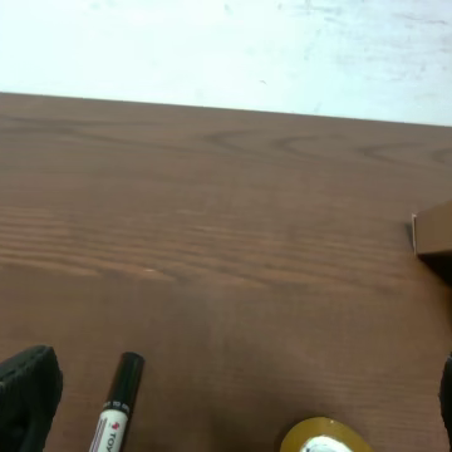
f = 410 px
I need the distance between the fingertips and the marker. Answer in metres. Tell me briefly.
Close to 0.168 m.
